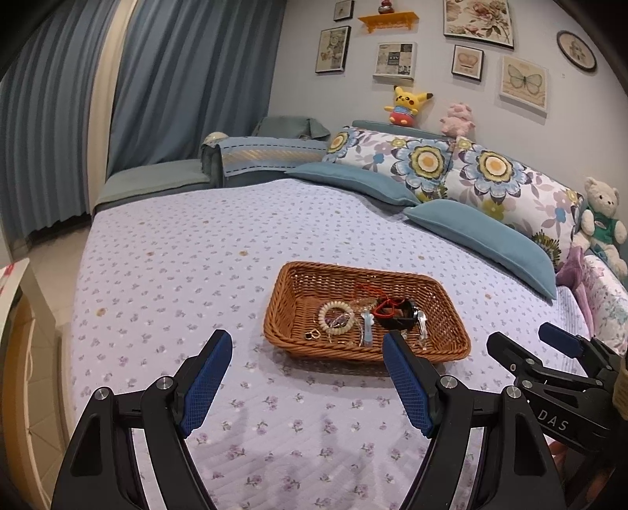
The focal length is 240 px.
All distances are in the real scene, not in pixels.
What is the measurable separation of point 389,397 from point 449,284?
39.2 cm

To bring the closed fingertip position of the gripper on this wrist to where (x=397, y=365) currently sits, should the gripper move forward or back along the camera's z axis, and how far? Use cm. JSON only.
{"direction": "back", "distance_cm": 2.9}

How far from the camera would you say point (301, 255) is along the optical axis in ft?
1.844

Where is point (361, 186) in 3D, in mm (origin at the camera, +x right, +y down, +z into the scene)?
(211, -326, 917)

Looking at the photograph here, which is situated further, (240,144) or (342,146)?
(342,146)

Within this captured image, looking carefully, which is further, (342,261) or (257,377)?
(342,261)

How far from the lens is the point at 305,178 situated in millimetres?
1142

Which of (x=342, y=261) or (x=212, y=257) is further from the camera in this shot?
(x=342, y=261)

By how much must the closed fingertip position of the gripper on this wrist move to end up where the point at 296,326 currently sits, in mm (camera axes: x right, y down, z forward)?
(-18, 53, 230)

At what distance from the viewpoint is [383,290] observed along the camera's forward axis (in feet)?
1.383

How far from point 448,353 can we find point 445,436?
0.264 meters

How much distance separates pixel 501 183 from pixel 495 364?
2.552ft

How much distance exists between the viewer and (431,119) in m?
1.075

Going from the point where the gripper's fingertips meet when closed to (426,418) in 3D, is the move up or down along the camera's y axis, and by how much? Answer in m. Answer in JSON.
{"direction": "down", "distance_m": 0.018}

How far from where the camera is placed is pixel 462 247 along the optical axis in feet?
2.316

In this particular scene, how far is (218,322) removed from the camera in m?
0.348

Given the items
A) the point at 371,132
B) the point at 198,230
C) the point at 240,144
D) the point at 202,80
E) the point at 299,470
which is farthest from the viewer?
the point at 202,80

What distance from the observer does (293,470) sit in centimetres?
17.9

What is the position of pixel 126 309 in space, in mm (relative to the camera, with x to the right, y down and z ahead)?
(-306, 70, 320)

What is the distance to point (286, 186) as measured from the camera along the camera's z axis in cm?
108.2

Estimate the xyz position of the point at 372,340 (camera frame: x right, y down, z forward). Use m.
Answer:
(0.095, 0.107, 0.340)

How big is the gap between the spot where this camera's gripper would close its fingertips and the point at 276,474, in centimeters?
17.6

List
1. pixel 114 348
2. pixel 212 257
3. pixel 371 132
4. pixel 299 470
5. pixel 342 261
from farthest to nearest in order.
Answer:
pixel 371 132, pixel 342 261, pixel 212 257, pixel 114 348, pixel 299 470

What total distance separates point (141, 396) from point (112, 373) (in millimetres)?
262

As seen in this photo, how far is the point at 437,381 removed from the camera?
78mm

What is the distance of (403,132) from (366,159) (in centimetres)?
29.9

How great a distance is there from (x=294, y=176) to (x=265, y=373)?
3.573 feet
